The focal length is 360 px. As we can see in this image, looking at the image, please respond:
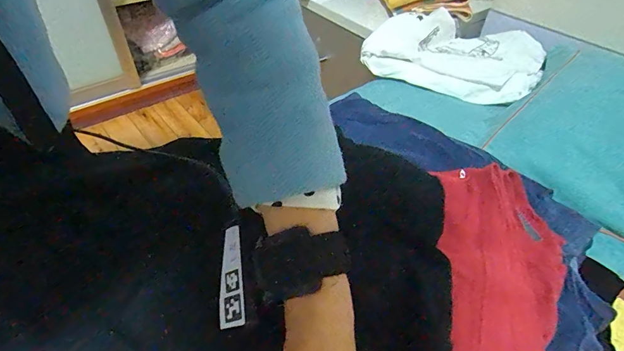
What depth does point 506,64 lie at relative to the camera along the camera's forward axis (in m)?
0.688

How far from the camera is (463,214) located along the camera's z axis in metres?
0.334

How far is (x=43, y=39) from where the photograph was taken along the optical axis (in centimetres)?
40.6

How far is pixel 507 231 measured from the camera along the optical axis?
0.317 m

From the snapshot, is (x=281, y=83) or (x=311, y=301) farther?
(x=281, y=83)

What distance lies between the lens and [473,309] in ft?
0.895

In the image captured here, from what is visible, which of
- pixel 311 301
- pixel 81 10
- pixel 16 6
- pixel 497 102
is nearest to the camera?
pixel 311 301

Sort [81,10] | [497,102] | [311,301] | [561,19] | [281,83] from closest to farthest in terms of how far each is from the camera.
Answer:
[311,301], [281,83], [497,102], [561,19], [81,10]

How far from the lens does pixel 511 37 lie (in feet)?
2.476

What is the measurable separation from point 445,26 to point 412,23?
6.8cm

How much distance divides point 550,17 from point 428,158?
54.9 centimetres

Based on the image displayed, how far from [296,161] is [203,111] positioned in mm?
1257

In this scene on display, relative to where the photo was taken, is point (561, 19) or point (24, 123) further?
point (561, 19)

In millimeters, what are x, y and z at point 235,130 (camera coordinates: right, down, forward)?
(-48, -29, 231)

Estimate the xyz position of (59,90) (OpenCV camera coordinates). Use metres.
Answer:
(-0.296, -0.099, 0.428)

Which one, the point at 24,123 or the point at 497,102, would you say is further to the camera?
the point at 497,102

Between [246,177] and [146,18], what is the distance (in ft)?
4.851

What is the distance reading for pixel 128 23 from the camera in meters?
1.413

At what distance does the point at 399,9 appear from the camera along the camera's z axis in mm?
827

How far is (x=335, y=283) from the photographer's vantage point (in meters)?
0.193

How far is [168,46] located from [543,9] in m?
1.288

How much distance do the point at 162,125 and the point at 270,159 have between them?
125.2cm

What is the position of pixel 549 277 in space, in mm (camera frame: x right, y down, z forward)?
(190, 81, 290)
